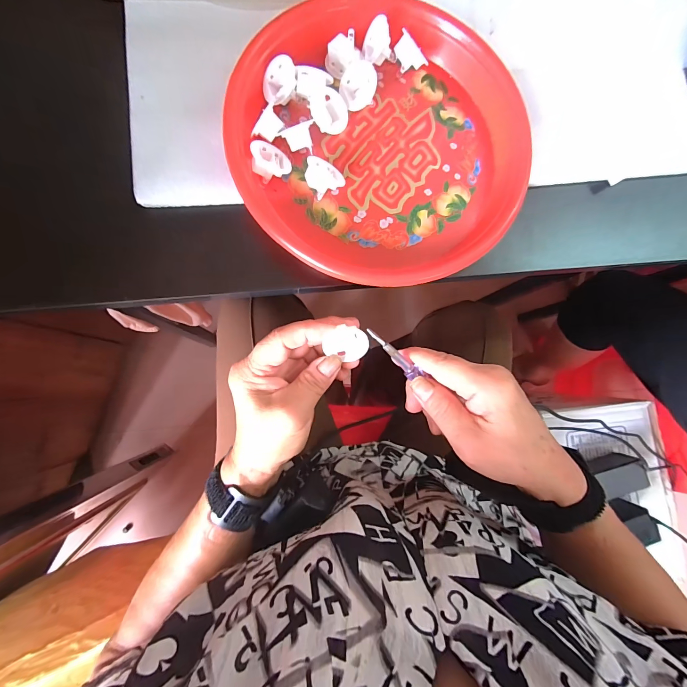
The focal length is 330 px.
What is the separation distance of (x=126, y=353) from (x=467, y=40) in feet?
3.08

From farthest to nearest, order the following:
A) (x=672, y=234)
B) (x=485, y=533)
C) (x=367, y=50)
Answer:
(x=672, y=234) > (x=367, y=50) > (x=485, y=533)

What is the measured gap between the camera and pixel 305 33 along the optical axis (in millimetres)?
265

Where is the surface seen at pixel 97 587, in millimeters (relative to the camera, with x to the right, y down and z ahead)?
(-363, 359, 480)

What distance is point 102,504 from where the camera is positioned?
0.59 m

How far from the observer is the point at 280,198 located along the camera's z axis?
10.45 inches

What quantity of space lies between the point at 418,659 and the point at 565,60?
60.1 centimetres

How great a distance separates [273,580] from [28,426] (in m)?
0.70

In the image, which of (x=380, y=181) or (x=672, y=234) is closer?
(x=380, y=181)

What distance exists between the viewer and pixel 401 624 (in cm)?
16.7

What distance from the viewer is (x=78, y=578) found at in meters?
0.49

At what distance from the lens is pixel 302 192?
268 mm

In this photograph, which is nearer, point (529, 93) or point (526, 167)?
point (526, 167)

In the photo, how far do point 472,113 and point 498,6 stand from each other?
259mm

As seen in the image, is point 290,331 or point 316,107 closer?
point 290,331

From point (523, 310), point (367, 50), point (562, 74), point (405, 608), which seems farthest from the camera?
point (523, 310)

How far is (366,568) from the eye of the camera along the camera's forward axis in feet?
0.62

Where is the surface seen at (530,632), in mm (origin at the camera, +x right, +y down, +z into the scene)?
(94, 145, 164)

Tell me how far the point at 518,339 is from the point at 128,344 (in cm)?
114.3

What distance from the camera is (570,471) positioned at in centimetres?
21.2

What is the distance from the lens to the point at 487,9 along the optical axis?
41.4cm

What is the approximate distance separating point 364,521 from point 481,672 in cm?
9.1

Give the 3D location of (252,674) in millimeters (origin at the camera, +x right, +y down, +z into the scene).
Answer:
(-43, 157, 154)
